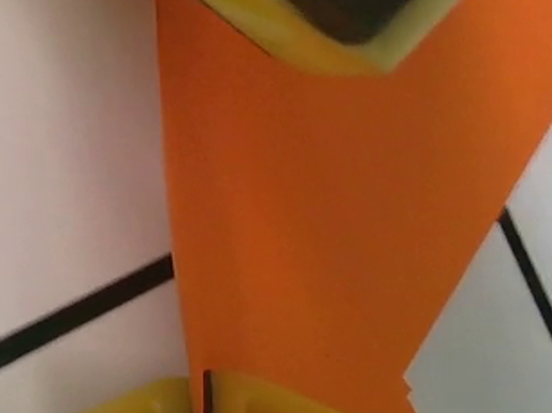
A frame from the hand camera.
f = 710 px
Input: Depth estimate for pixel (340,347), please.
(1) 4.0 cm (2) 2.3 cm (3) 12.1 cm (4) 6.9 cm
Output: 3
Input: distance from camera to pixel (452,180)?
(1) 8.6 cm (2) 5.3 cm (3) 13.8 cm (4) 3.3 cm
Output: 3
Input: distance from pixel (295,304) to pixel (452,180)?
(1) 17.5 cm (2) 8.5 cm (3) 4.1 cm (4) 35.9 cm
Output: 3
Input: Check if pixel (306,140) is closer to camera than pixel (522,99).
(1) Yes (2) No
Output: 1
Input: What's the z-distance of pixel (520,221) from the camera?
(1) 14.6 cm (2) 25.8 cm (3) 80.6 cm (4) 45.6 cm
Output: 1
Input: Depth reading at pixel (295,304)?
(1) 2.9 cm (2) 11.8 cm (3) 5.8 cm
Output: 2
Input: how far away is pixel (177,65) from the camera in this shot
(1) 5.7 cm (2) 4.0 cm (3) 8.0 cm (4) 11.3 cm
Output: 4
